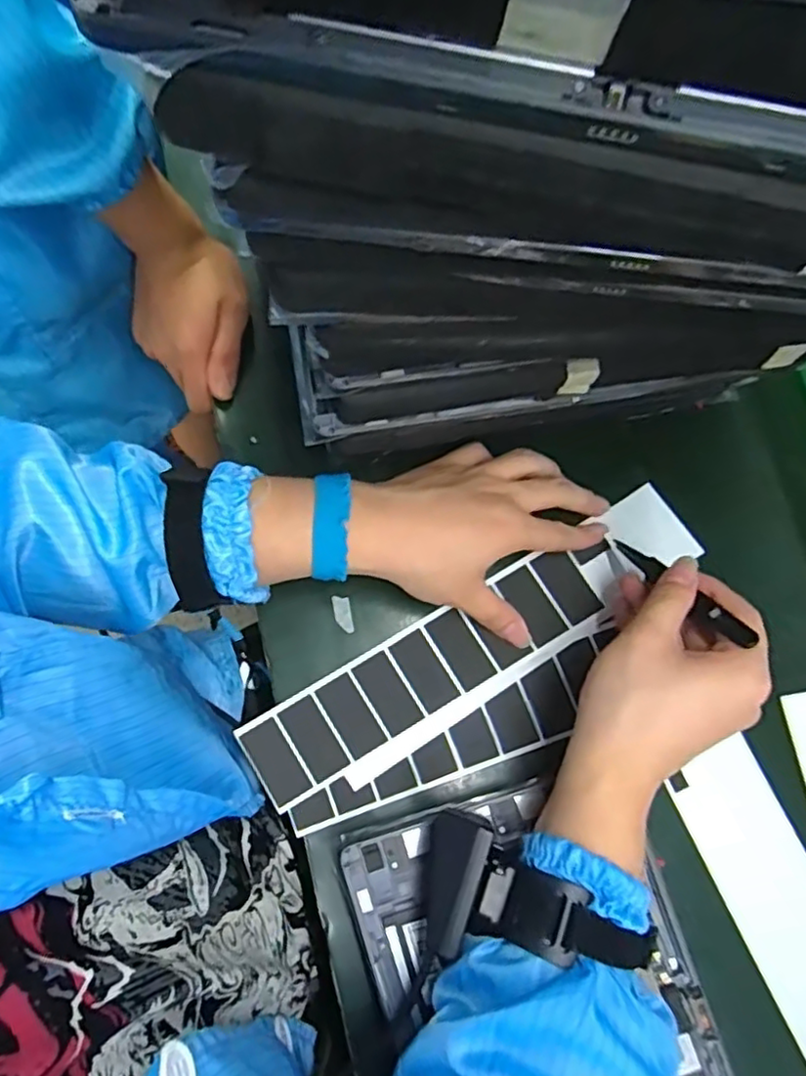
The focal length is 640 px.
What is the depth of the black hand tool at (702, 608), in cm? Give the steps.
Opposite edges: (612, 541), (754, 646)
Actual size across the view ≈ 9.8 cm
Size in the image = √((754 - 612)² + (646 - 541)²) = 177 px
Depth = focal length · actual size / size in the image = 640 · 9.8 / 177 = 35.4 cm
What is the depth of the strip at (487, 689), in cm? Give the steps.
Opposite edges: (274, 808), (703, 553)
Actual size across the view ≈ 31.6 cm
Size in the image = √((703 - 274)² + (808 - 553)²) = 499 px
Depth = focal length · actual size / size in the image = 640 · 31.6 / 499 = 40.5 cm
